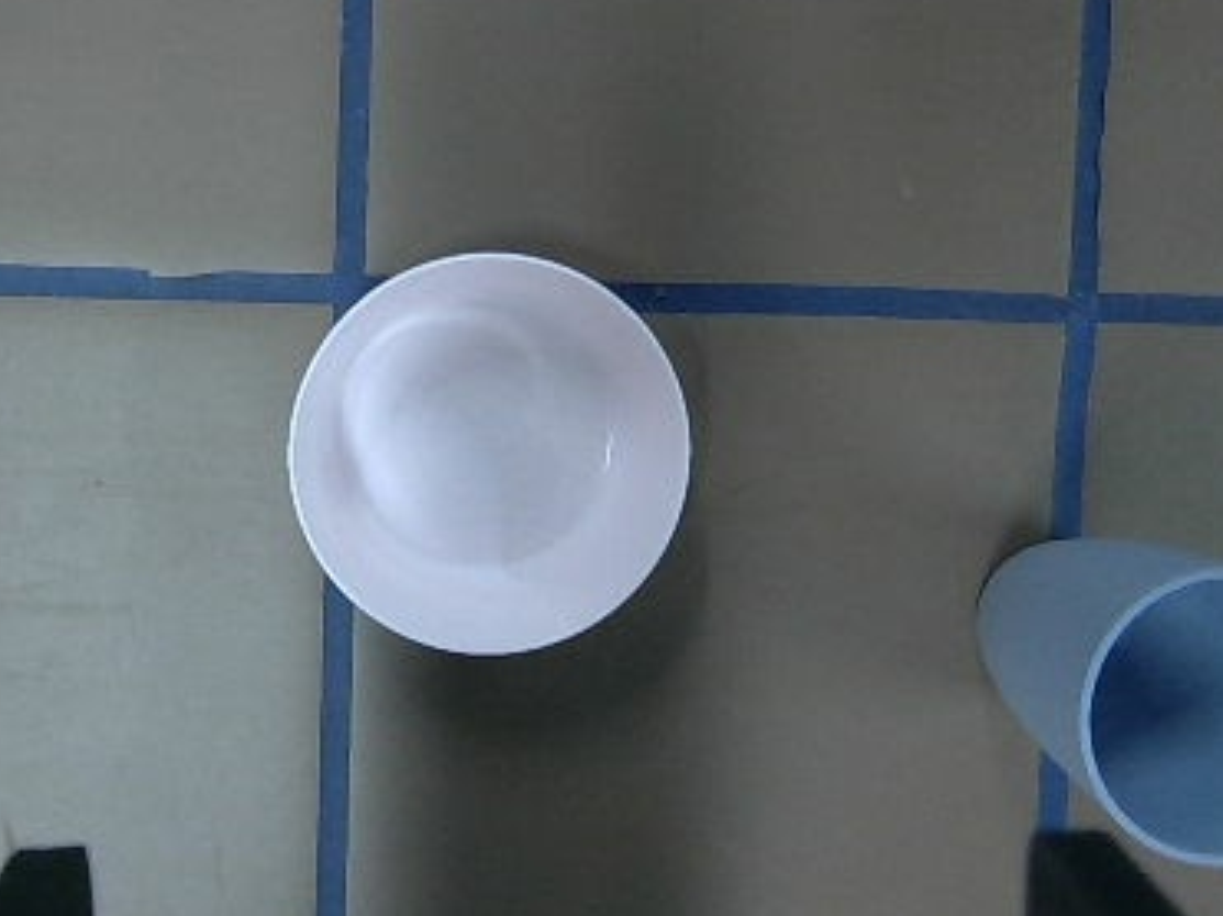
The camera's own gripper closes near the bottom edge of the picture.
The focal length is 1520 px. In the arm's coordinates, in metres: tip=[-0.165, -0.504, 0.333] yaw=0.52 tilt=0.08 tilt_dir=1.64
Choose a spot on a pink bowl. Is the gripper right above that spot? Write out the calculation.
Pink bowl: at (492, 453)
Going straight down, the gripper lands at: (436, 463)
Gap right in the image ≈ 0.018 m
Gap up in the image ≈ 0.003 m
Image right, in the arm's axes = (cos(yaw), sin(yaw)) = (cos(0.52), sin(0.52)) = (0.868, 0.497)
Image up, in the arm's axes = (-sin(yaw), cos(yaw)) = (-0.497, 0.868)
Move = gap right × image right + gap up × image up = 0.018 × (0.868, 0.497) + 0.003 × (-0.497, 0.868) = (0.014, 0.012) m
Goal = tip + move = (-0.165, -0.504) + (0.014, 0.012) = (-0.151, -0.492) m
Length of the move = √(0.014² + 0.012²) = 0.018 m
Lined up (within 0.02 m)? 0.018 < 0.02, so yes
